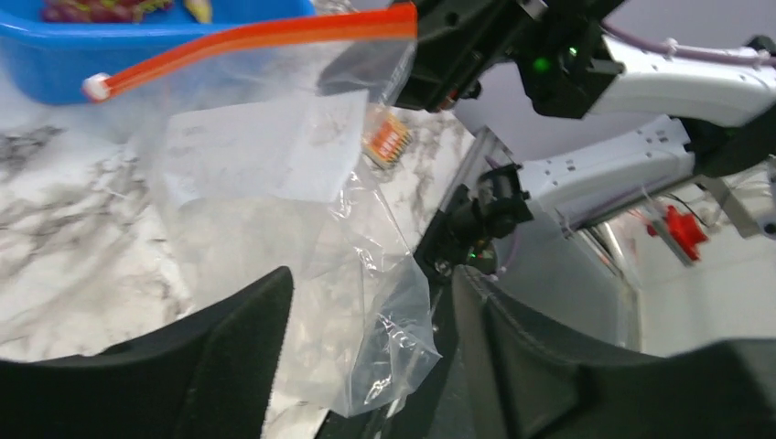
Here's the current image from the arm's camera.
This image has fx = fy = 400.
Prompt: How far is it, along the gripper's heading, from the fingertips to the orange-red zipper (centimeters)? Number only.
Response: 13.5

Prompt: How far must the arm move sideways so the gripper is aligned with the orange-red zipper (centimeters)? Number only. Count left as positive.
Response: -0.6

